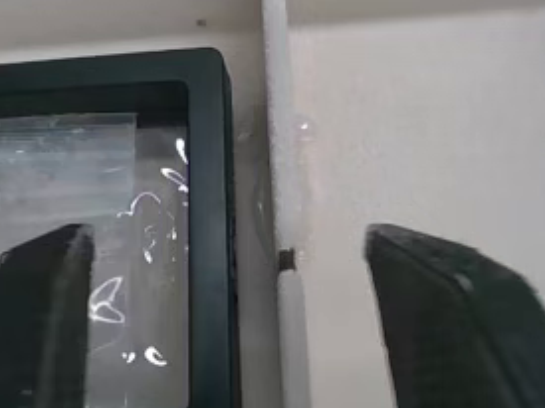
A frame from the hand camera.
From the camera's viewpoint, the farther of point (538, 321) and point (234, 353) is point (234, 353).
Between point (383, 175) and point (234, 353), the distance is 46 mm.
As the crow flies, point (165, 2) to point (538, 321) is 106 mm.
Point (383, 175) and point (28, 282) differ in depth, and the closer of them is point (28, 282).
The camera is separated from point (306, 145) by 150 mm.
